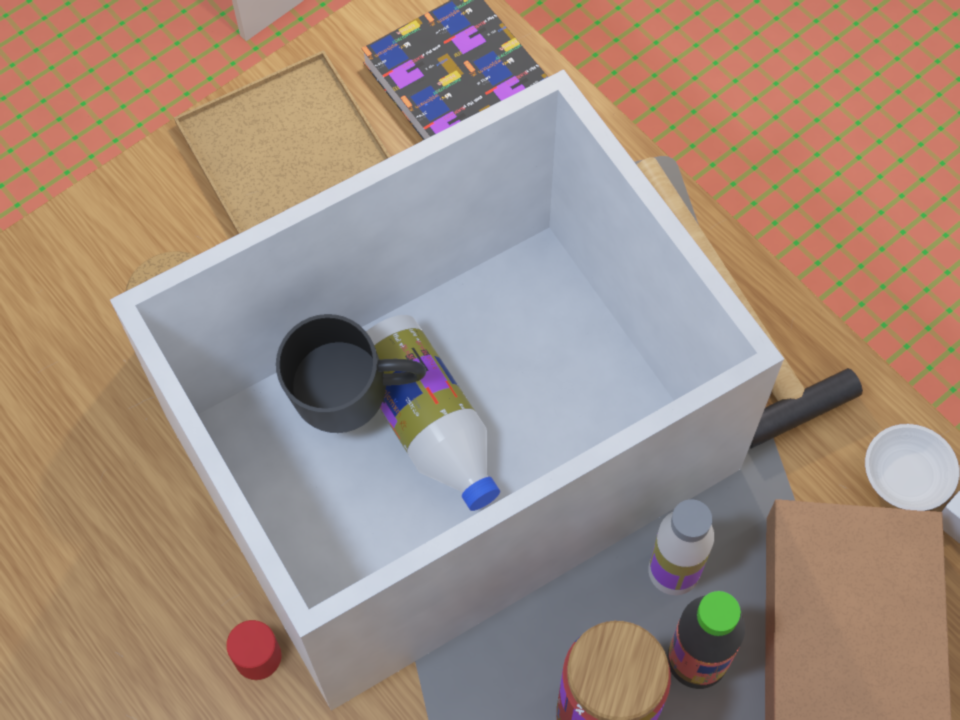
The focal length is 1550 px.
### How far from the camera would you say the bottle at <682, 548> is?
~1.19 m

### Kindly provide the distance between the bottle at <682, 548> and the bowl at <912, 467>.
~0.26 m

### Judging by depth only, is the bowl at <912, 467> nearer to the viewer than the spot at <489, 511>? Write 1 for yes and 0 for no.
0

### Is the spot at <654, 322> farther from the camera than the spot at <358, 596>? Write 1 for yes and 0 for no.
1

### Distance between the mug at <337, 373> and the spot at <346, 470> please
~0.09 m

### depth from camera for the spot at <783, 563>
~1.24 m

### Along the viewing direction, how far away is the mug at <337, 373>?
~1.30 m

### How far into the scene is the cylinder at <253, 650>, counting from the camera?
~1.23 m

